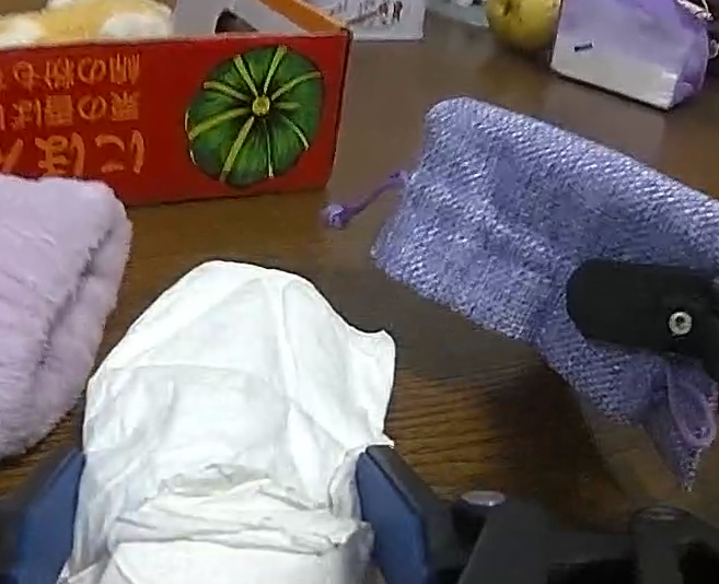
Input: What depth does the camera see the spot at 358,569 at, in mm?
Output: ~141 mm
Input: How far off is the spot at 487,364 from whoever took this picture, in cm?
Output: ~26 cm
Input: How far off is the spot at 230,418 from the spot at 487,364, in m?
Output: ~0.12 m
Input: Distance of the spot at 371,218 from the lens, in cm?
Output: ~33 cm
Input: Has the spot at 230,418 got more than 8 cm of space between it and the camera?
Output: yes
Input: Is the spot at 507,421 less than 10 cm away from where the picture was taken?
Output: no
